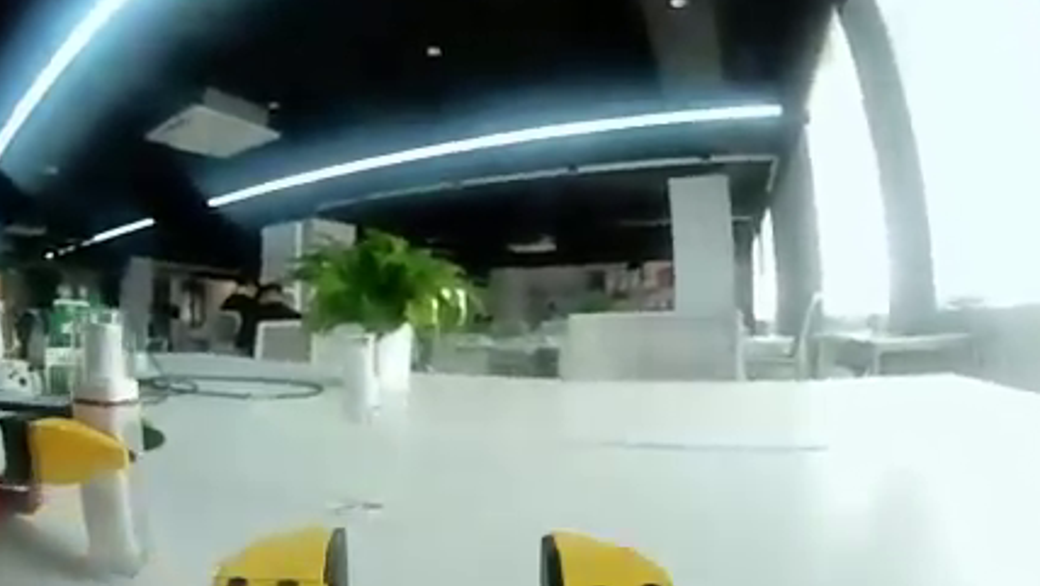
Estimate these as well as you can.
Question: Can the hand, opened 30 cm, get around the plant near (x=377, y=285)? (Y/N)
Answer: Y

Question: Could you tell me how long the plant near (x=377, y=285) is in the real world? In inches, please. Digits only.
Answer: 12.4

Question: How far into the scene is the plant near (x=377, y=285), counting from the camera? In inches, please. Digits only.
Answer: 37.2

